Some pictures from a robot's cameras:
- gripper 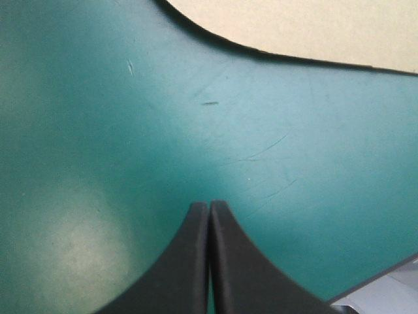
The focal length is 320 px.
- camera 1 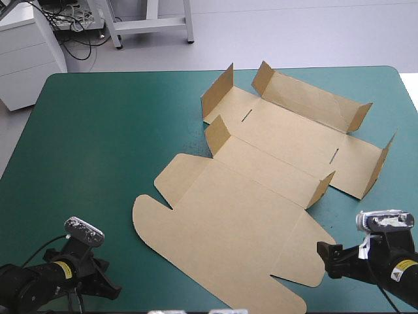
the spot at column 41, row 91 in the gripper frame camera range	7.5 inches
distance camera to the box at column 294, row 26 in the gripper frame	7.6 inches
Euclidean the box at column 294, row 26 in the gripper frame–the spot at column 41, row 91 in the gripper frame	6.0 inches
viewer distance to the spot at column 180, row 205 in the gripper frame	7.3 inches
